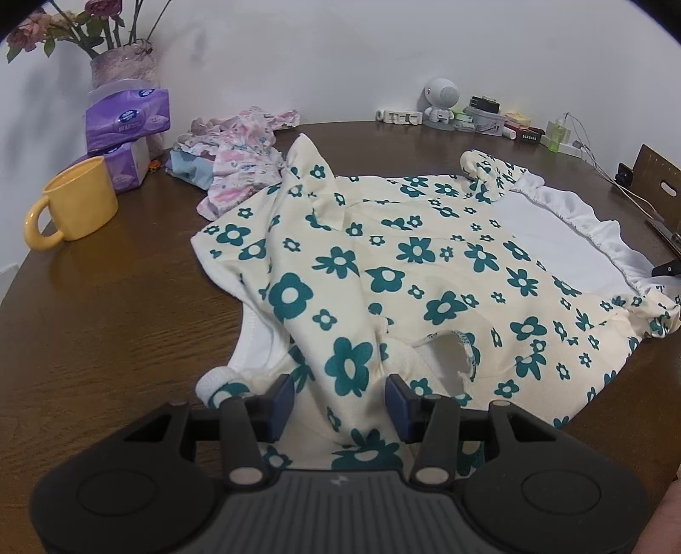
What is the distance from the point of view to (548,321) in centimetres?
20.3

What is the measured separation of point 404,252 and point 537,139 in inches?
32.24

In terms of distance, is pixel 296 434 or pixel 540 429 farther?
pixel 296 434

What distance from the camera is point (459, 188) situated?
34.9 centimetres

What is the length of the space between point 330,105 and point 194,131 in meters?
0.302

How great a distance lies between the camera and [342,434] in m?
0.142

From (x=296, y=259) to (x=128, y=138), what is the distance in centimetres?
36.0

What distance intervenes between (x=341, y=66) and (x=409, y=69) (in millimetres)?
169

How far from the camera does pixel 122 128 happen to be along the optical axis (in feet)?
0.978

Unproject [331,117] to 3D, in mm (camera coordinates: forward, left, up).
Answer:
(609, 20, 423)

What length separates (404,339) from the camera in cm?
18.6

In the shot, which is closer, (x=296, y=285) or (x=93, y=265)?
(x=296, y=285)

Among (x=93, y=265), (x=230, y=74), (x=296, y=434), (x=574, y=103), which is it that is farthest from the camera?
(x=574, y=103)

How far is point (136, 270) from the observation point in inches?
9.25

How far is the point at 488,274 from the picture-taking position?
23.8 centimetres

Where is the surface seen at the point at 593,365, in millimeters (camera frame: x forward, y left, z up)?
(175, -186, -42)

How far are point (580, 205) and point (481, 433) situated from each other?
472 mm

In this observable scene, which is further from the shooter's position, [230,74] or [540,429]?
[230,74]

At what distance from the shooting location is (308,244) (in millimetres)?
200

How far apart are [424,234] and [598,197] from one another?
1.703 feet

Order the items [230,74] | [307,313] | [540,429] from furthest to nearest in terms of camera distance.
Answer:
[230,74]
[307,313]
[540,429]

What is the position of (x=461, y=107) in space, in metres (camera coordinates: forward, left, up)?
(0.669, -0.321, 0.534)

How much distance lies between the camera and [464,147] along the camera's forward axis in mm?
530
